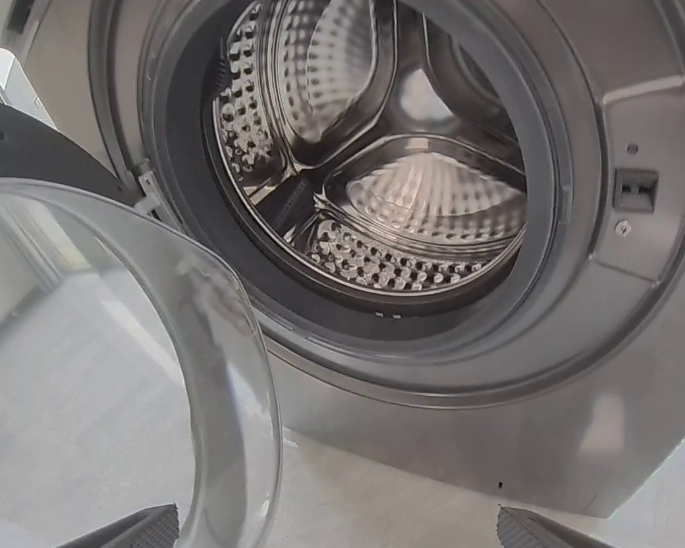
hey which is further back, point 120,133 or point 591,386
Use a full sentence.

For point 120,133 versus point 591,386, the deeper object is point 120,133.

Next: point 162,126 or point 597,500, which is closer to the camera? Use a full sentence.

Depth-wise, of point 162,126 and point 597,500, the nearer is point 162,126.

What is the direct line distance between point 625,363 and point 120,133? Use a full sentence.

The distance of point 625,363 from point 120,133 is about 440 millimetres.

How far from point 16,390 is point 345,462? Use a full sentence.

Point 16,390 lies at a distance from point 345,462 of about 1880 millimetres.

